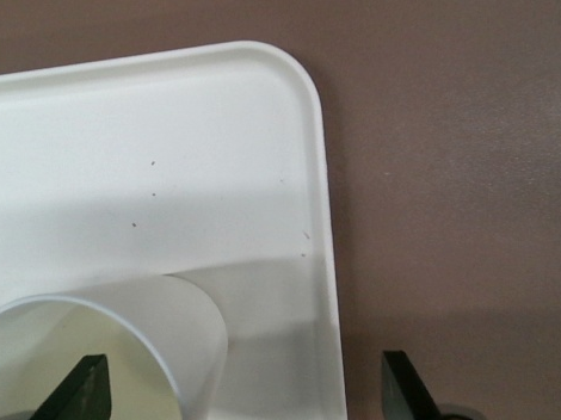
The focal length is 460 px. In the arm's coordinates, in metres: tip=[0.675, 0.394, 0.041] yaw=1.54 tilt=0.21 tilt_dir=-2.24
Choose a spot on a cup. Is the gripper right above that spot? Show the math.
Cup: pixel (191, 335)
Spot straight below the gripper: (266, 329)
Offset right in the image: about -0.015 m
Offset up in the image: about 0.012 m
Image right, in the arm's axes = (cos(yaw), sin(yaw)) = (cos(1.54), sin(1.54)) = (0.031, 1.000)
Image up, in the arm's axes = (-sin(yaw), cos(yaw)) = (-1.000, 0.031)
Move = offset right * image right + offset up * image up = -0.015 * (0.031, 1.000) + 0.012 * (-1.000, 0.031) = (-0.012, -0.015) m
New position = tip + move = (0.675, 0.394) + (-0.012, -0.015) = (0.663, 0.379) m
Distance to move = sqrt((-0.012)^2 + (-0.015)^2) = 0.019 m
Lined up (within 0.02 m)? 0.019 < 0.02, so yes
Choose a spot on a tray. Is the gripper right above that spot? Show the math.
Tray: pixel (130, 143)
Spot straight below the gripper: (266, 329)
Offset right in the image: about -0.062 m
Offset up in the image: about 0.083 m
Image right, in the arm's axes = (cos(yaw), sin(yaw)) = (cos(1.54), sin(1.54)) = (0.031, 1.000)
Image up, in the arm's axes = (-sin(yaw), cos(yaw)) = (-1.000, 0.031)
Move = offset right * image right + offset up * image up = -0.062 * (0.031, 1.000) + 0.083 * (-1.000, 0.031) = (-0.085, -0.059) m
New position = tip + move = (0.675, 0.394) + (-0.085, -0.059) = (0.590, 0.335) m
Distance to move = sqrt((-0.085)^2 + (-0.059)^2) = 0.103 m
Lined up (within 0.02 m)? 0.103 >= 0.02, so no
